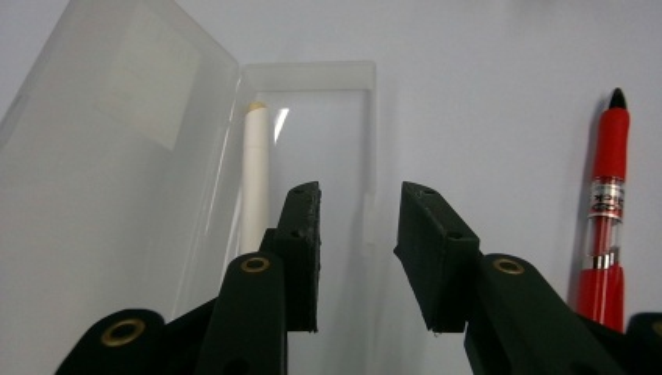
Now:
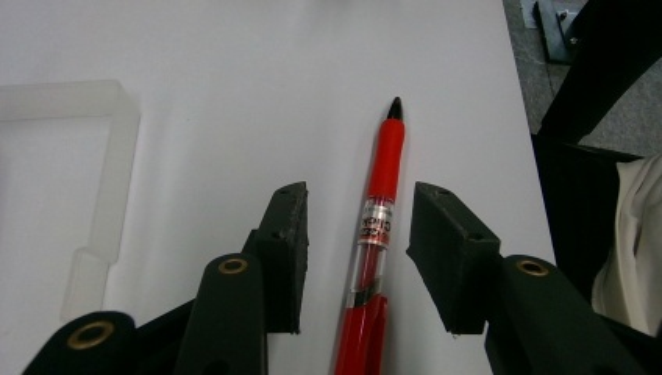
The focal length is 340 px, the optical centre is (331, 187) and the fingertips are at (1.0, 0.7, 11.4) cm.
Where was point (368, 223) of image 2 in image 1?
[603, 199]
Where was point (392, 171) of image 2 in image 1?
[620, 155]
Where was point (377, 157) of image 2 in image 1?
[599, 143]
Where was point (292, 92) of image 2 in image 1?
[506, 80]
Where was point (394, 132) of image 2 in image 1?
[619, 120]
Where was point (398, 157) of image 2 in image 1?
[625, 142]
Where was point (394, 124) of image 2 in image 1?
[619, 113]
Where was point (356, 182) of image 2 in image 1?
[575, 166]
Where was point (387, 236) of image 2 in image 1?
[622, 212]
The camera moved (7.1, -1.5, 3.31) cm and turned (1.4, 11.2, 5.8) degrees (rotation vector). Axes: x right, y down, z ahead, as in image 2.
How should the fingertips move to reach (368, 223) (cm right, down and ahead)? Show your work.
Match in image 1: (603, 199)
Lens distortion: small
Corrected for the turn = (603, 199) rotated by (-1.4, -11.2, -5.8) degrees = (508, 184)
Disparity in x = 508 - 368 = 140 px
Pixels from centre = 508 - 331 = 177 px
Depth = (focal length * move right - pixels from centre * move ahead) / disparity = (340 * 7.1 - 177 * 3.31) / 140 = (2414 - 585.87) / 140 = 1828.13 / 140 = 13.1 cm
Right of the camera = (x - centre x) * depth / focal length = (368 - 331) * 13.1 / 340 = 1.4 cm
Down from the camera = (y - centre y) * depth / focal length = (223 - 187) * 13.1 / 340 = 1.4 cm
From the fingertips = (right, down, depth) - fingertips = (1.4, 1.4, 13.1) - (1.0, 0.7, 11.4) = (0.4, 0.7, 1.7) cm
Between the fingers? maybe
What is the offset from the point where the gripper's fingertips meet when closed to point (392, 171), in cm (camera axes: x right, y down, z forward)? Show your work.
Match in image 1: (620, 155)
Lens distortion: small
Corrected for the turn = (620, 155) rotated by (-1.4, -11.2, -5.8) degrees = (517, 145)
Disparity in x = 517 - 392 = 125 px
Pixels from centre = 517 - 331 = 186 px
Depth = (focal length * move right - pixels from centre * move ahead) / disparity = (340 * 7.1 - 186 * 3.31) / 125 = (2414 - 615.66) / 125 = 1798.34 / 125 = 14.4 cm
Right of the camera = (x - centre x) * depth / focal length = (392 - 331) * 14.4 / 340 = 2.6 cm
Down from the camera = (y - centre y) * depth / focal length = (171 - 187) * 14.4 / 340 = -0.7 cm
From the fingertips = (right, down, depth) - fingertips = (2.6, -0.7, 14.4) - (1.0, 0.7, 11.4) = (1.6, -1.4, 3.0) cm
Between the fingers? no
